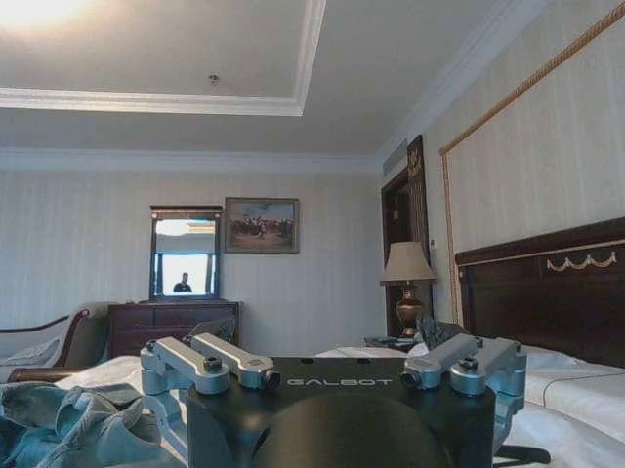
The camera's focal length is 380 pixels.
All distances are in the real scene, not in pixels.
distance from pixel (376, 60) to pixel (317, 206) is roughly 1.88 m
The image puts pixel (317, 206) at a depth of 4.22 m.
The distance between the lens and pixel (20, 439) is 0.68 m.
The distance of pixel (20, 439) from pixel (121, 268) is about 3.50 m.
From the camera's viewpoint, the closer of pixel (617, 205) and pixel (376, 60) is pixel (617, 205).
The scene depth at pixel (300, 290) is 4.06 m.
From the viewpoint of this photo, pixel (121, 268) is 3.89 m away.
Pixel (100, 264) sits 3.88 m from the camera.
